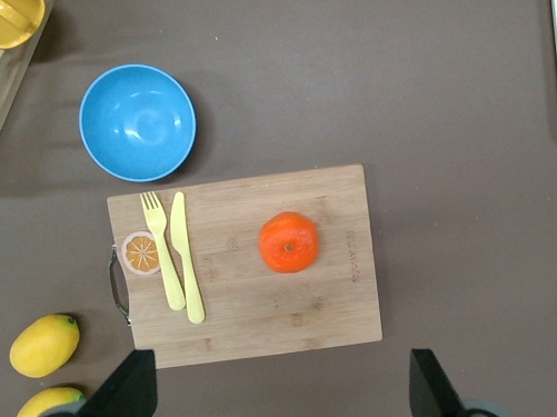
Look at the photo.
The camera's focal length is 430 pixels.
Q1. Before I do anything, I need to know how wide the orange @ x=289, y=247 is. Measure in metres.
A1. 0.07 m.

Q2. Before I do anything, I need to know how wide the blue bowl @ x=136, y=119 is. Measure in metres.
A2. 0.13 m.

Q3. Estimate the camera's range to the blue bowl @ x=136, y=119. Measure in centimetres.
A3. 53 cm.

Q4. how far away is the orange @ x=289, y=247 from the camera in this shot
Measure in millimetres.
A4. 496 mm.

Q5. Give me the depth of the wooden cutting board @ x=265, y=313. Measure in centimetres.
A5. 56 cm.

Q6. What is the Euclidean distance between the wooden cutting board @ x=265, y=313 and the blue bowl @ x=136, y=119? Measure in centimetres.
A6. 29 cm.

